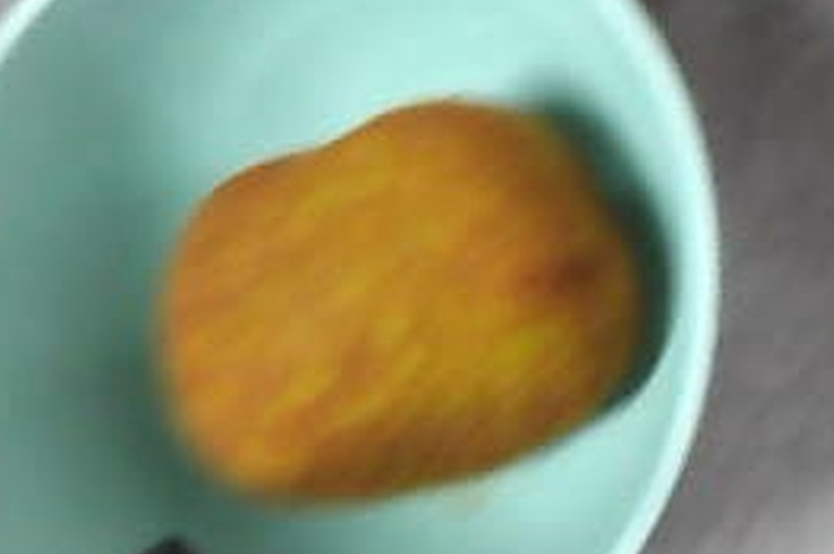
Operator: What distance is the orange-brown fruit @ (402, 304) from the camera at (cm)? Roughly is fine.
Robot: 20 centimeters or so.
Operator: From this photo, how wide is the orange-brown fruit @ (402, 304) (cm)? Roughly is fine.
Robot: Close to 7 centimeters.
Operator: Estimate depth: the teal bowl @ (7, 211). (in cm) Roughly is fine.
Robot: Somewhere near 22 centimeters.
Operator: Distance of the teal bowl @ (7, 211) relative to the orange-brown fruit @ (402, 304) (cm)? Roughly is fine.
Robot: Just about 7 centimeters.
